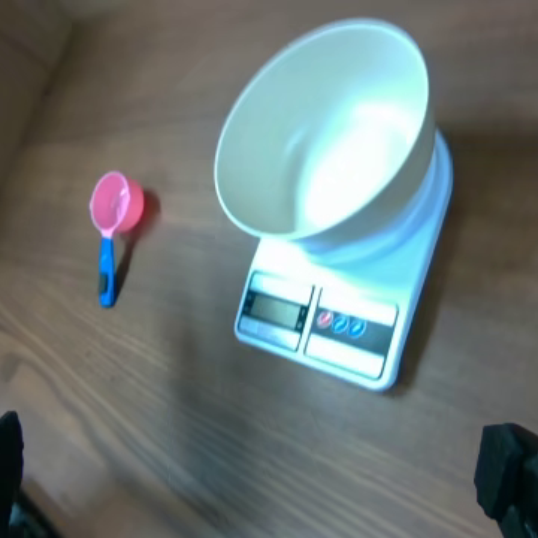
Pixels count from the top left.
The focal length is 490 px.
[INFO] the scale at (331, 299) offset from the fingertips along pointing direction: 10 inches.
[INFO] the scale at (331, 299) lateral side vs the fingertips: Right.
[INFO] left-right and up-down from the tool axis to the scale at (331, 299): Right 2 inches; down 4 inches.
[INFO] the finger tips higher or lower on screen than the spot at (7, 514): Higher.
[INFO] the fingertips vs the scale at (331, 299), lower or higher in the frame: Lower.
